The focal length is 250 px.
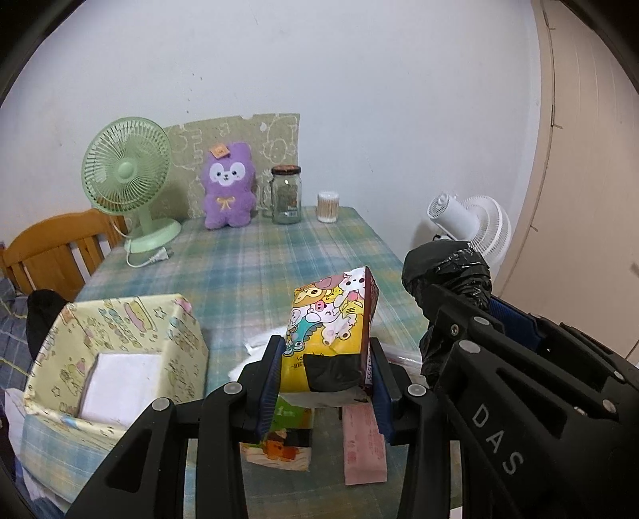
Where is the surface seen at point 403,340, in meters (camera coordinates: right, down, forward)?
(0.112, 0.084, 0.317)

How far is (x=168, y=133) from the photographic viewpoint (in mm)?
479

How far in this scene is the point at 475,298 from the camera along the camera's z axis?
0.11 metres

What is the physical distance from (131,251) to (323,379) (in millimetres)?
619

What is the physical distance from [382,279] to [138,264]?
20.54 inches

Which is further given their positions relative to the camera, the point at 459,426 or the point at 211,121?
the point at 211,121

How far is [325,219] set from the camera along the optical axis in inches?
24.48

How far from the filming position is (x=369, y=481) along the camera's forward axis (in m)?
0.17

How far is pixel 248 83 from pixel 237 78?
0.03m

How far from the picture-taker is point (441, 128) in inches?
25.18

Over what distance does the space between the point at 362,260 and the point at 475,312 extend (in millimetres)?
394

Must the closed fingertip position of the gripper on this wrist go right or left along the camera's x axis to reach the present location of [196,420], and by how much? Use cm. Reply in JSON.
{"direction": "left", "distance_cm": 4.0}

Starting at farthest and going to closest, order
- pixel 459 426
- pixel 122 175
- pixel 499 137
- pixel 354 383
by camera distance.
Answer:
pixel 499 137, pixel 122 175, pixel 354 383, pixel 459 426

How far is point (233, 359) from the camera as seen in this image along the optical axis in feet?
0.92

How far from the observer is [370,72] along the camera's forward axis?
0.50 metres

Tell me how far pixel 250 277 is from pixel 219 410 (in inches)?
14.60

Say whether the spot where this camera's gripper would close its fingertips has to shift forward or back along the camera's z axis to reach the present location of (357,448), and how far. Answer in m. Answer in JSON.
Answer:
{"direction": "forward", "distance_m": 0.060}

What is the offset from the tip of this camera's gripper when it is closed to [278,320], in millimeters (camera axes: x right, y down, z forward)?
(-60, 23, 209)

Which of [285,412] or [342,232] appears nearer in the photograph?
[285,412]

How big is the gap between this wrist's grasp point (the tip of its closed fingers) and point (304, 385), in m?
0.04

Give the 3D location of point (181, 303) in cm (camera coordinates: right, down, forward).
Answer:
(-14.2, 2.4, 21.9)

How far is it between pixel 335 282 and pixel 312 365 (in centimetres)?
5.2

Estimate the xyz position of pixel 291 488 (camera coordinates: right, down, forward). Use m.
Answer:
(-0.028, 0.190, 0.162)

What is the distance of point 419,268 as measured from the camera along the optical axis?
0.14 meters

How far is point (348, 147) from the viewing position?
24.98 inches

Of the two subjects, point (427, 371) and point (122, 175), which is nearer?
point (427, 371)

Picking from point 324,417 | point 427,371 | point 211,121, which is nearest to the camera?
point 427,371
